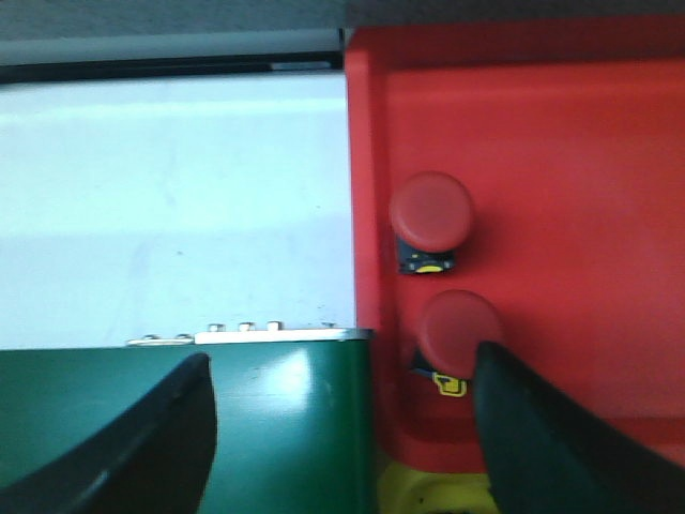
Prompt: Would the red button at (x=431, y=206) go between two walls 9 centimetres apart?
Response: Yes

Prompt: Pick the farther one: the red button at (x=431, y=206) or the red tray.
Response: The red tray

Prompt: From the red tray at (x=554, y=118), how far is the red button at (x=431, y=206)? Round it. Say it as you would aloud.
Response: Fourteen centimetres

